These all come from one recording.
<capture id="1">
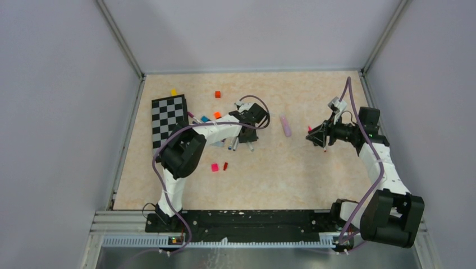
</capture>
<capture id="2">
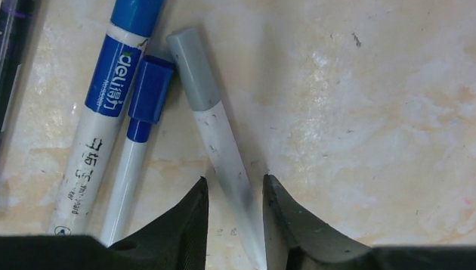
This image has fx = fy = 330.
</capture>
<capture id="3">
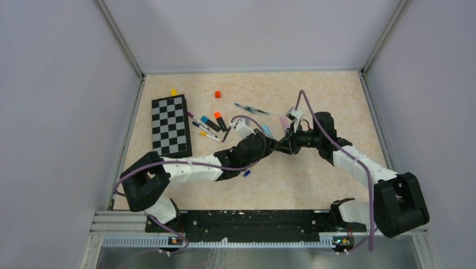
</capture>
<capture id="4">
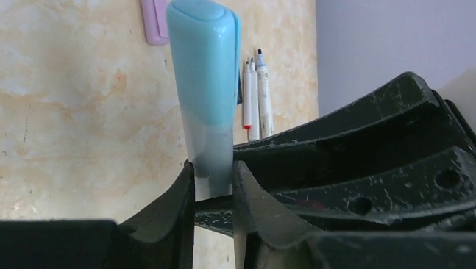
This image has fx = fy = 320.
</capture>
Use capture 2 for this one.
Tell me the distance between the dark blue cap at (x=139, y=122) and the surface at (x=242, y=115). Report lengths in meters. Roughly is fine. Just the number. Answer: 0.04
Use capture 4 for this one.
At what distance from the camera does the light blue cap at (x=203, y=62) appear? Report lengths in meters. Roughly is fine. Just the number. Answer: 0.10
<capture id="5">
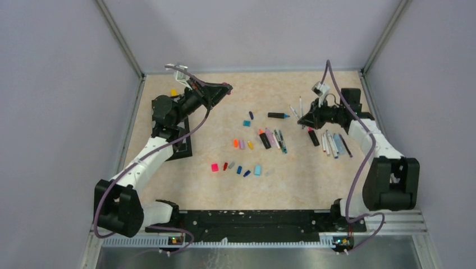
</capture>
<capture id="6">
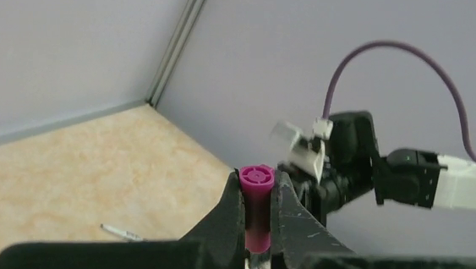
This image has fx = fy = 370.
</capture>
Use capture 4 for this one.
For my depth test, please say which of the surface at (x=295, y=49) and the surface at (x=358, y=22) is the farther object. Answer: surface at (x=358, y=22)
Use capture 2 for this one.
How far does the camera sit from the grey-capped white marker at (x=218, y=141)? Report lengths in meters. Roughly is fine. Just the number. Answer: 0.14
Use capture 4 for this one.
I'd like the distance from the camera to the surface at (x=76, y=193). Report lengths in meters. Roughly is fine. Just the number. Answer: 0.23
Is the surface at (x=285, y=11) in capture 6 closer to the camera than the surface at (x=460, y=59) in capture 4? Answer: No
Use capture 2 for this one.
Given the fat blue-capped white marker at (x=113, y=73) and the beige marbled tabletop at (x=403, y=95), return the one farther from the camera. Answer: beige marbled tabletop
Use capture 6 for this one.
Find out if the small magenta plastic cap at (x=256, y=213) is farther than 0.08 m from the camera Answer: Yes
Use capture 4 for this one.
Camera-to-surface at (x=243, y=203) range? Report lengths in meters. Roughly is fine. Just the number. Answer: 0.10
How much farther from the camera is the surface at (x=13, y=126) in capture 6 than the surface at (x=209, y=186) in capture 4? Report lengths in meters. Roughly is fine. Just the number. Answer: 0.51
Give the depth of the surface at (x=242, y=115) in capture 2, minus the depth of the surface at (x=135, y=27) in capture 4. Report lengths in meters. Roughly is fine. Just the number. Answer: -0.13
